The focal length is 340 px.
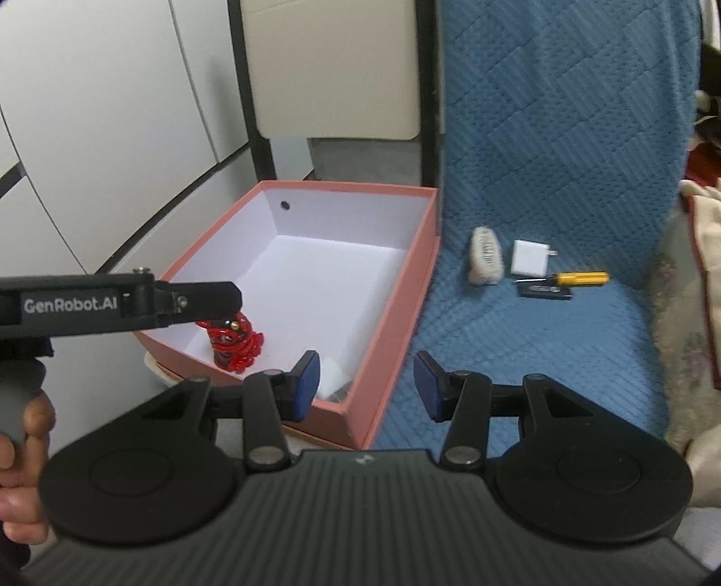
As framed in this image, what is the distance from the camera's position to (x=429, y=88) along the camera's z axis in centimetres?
38.5

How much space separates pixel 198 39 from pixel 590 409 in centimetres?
79.4

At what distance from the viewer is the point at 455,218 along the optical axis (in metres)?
0.472

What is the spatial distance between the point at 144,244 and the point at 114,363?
23.8 centimetres

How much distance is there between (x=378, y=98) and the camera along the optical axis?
42.9cm

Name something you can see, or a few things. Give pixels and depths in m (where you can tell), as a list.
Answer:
- white brush (485,261): 0.433 m
- white charger (331,377): 0.419 m
- blue seat (518,361): 0.401 m
- pink box (397,315)
- yellow screwdriver (572,277): 0.429 m

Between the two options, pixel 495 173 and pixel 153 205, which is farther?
pixel 153 205

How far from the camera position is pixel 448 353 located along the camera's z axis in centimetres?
42.4

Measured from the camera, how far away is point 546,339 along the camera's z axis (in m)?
0.416

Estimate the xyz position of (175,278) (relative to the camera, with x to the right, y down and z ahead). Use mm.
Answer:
(-266, -12, 411)

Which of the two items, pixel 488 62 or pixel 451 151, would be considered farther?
pixel 451 151

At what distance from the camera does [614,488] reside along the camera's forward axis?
0.038 meters

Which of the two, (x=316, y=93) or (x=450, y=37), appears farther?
(x=316, y=93)

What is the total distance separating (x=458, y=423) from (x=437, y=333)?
390 millimetres

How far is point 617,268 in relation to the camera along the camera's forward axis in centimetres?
40.5

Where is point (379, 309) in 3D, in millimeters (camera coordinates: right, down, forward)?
(20, 35, 500)

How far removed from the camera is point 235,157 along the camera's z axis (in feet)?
2.284

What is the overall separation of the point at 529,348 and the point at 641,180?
288mm
